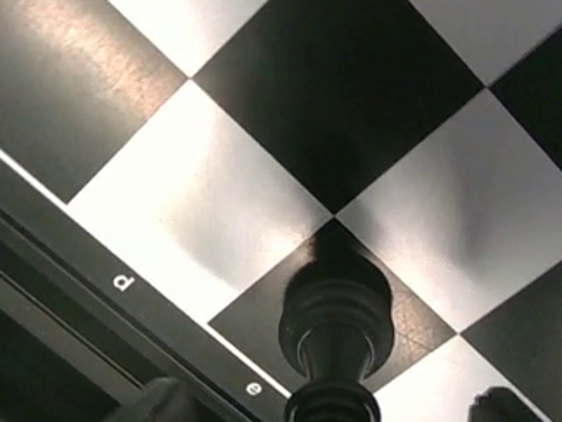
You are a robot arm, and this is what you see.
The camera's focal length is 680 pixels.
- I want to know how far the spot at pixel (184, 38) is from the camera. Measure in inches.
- From the lens, the spot at pixel (184, 38) is about 4.0 in away.
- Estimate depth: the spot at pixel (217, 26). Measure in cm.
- The spot at pixel (217, 26) lies at roughly 10.0 cm from the camera.
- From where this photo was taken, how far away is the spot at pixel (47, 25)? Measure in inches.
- From the viewpoint of this photo, the spot at pixel (47, 25) is 4.0 in away.
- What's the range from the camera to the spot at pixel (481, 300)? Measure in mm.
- From the lens, the spot at pixel (481, 300) is about 115 mm away.
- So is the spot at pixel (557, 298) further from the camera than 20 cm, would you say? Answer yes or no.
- no
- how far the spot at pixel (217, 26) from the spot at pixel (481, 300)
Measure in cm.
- A string stretched from the spot at pixel (217, 26) to the spot at pixel (481, 300) would measure 6.3 cm.
